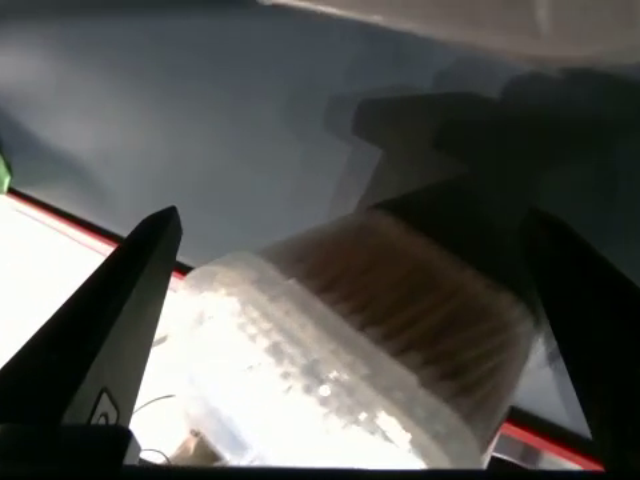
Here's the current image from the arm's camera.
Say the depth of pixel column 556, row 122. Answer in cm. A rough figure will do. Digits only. 13
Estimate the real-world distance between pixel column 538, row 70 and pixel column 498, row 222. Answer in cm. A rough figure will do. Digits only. 5
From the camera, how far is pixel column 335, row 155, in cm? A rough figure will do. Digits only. 17
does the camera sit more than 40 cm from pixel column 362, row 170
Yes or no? no
